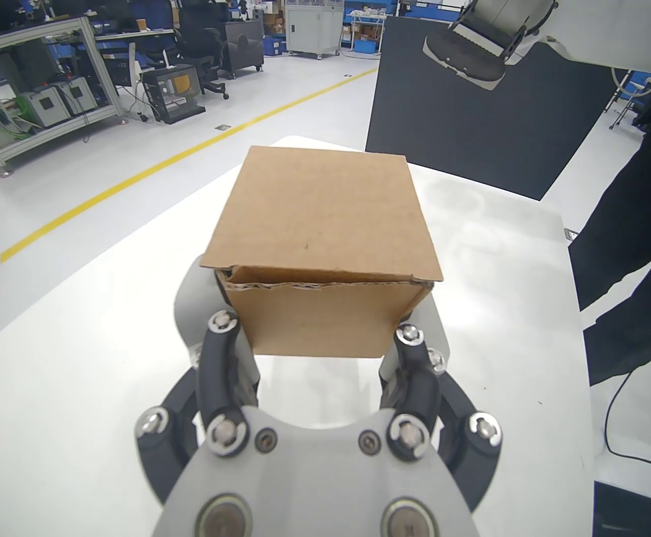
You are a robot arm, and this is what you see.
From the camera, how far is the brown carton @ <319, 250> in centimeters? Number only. 8.7
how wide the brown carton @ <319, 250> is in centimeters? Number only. 8.3
